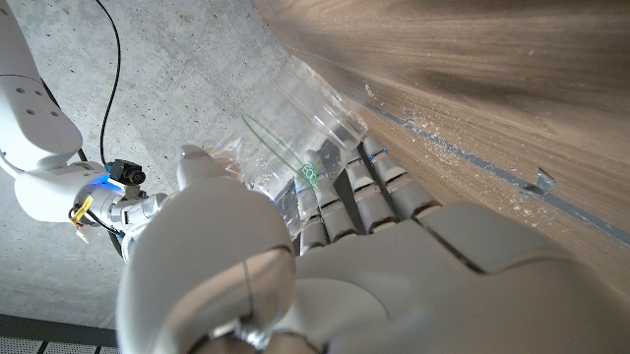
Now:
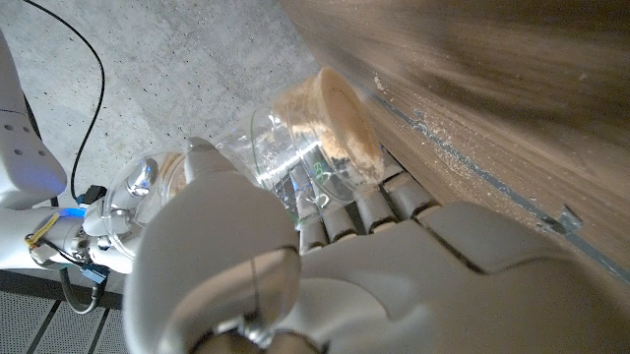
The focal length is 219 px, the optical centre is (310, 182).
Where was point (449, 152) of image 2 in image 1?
[438, 144]
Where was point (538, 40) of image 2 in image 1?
[496, 30]
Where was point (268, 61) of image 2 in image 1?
[261, 82]
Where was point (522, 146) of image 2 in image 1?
[497, 121]
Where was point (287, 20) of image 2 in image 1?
[278, 44]
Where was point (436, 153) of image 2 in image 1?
[426, 148]
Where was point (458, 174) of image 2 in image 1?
[448, 163]
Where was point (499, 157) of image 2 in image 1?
[481, 137]
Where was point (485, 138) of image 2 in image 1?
[467, 121]
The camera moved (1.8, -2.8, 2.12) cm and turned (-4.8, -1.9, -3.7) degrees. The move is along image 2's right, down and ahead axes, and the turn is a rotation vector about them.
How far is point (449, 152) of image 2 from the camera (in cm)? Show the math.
In image 1: (438, 144)
Lens distortion: small
Without the rotation = (438, 144) rotated by (4.8, 1.9, 3.7) degrees = (453, 133)
Shift in y = 133 - 152 = -19 px
Pixels from centre = 133 - 182 = -49 px
Depth = (focal length · move down - pixels from centre · move ahead) / shift = (219 · (-2.8) - (-49) · 2.12) / (-19) = (-613.2 - (-103.88)) / (-19) = -509.32 / (-19) = 26.8 cm
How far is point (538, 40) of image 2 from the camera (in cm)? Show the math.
In image 1: (496, 30)
Lens distortion: small, but non-square pixels can throw off triangulation
Depth ≈ 10.1 cm
